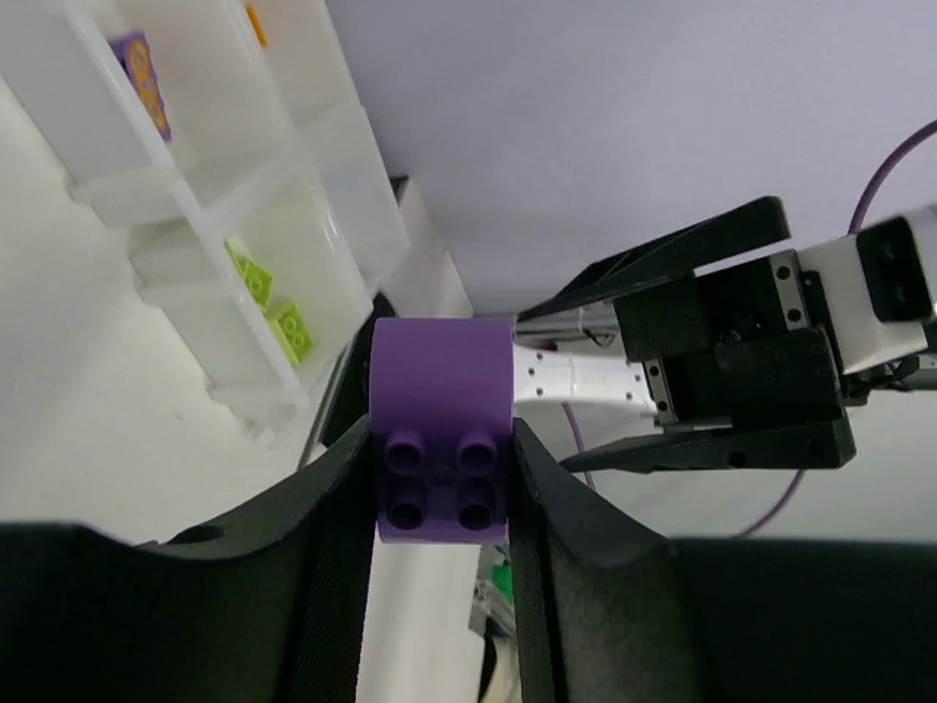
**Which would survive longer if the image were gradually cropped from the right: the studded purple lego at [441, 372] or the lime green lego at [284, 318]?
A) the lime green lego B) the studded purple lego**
A

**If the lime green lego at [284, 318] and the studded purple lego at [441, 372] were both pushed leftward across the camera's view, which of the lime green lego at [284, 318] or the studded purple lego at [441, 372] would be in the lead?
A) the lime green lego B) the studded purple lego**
A

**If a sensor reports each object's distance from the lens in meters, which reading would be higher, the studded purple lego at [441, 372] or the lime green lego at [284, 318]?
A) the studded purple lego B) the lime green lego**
B

